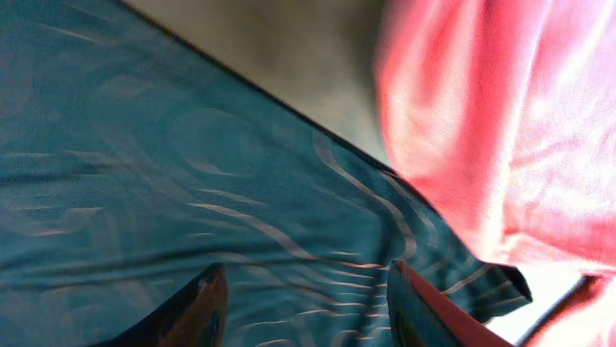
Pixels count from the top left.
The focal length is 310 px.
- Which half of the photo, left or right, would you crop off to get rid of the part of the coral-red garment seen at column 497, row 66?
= right
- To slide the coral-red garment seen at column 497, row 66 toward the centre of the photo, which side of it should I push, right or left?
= right
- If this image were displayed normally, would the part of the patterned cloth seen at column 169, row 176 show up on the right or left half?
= left
